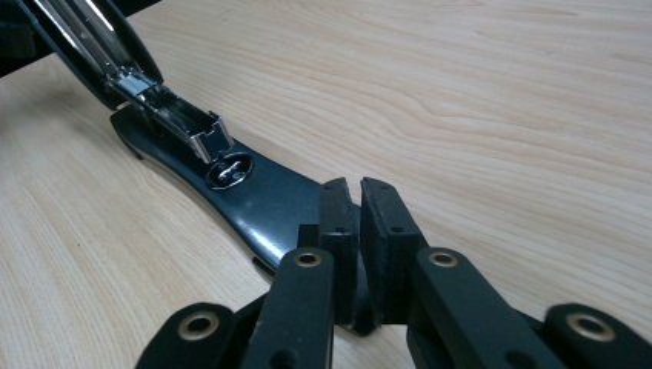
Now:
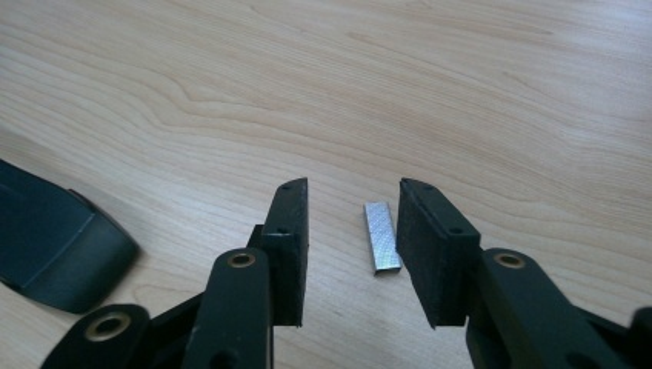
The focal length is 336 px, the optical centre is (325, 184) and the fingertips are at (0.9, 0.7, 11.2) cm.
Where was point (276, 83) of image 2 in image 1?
[534, 103]
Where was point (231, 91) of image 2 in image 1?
[479, 108]
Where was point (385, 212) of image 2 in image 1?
out of view
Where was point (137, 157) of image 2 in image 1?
[384, 165]
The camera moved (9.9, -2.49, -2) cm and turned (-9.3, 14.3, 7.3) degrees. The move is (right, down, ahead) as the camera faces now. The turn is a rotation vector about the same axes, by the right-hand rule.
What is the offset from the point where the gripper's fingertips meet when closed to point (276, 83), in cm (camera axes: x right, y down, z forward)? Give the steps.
In image 1: (534, 103)
Lens distortion: small
Corrected for the turn = (534, 103) rotated by (9.3, -14.3, -7.3) degrees = (425, 35)
Disparity in x = 425 - 276 = 149 px
Pixels from centre = 425 - 325 = 100 px
Depth = (focal length · move right - pixels from centre · move ahead) / disparity = (336 · 9.9 - 100 · (-2)) / 149 = (3326.4 - (-200)) / 149 = 3526.4 / 149 = 23.7 cm
Right of the camera = (x - centre x) · depth / focal length = (276 - 325) · 23.7 / 336 = -3.5 cm
Down from the camera = (y - centre y) · depth / focal length = (83 - 184) · 23.7 / 336 = -7.1 cm
From the fingertips = (right, down, depth) - fingertips = (-3.5, -7.1, 23.7) - (0.9, 0.7, 11.2) = (-4.4, -7.8, 12.5) cm
Between the fingers? no
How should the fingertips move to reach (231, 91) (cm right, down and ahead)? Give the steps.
In image 1: (479, 108)
Lens distortion: small
Corrected for the turn = (479, 108) rotated by (9.3, -14.3, -7.3) degrees = (378, 42)
Disparity in x = 378 - 231 = 147 px
Pixels from centre = 378 - 325 = 53 px
Depth = (focal length · move right - pixels from centre · move ahead) / disparity = (336 · 9.9 - 53 · (-2)) / 147 = (3326.4 - (-106)) / 147 = 3432.4 / 147 = 23.3 cm
Right of the camera = (x - centre x) · depth / focal length = (231 - 325) · 23.3 / 336 = -6.5 cm
Down from the camera = (y - centre y) · depth / focal length = (91 - 184) · 23.3 / 336 = -6.4 cm
From the fingertips = (right, down, depth) - fingertips = (-6.5, -6.4, 23.3) - (0.9, 0.7, 11.2) = (-7.4, -7.1, 12.1) cm
Between the fingers? no
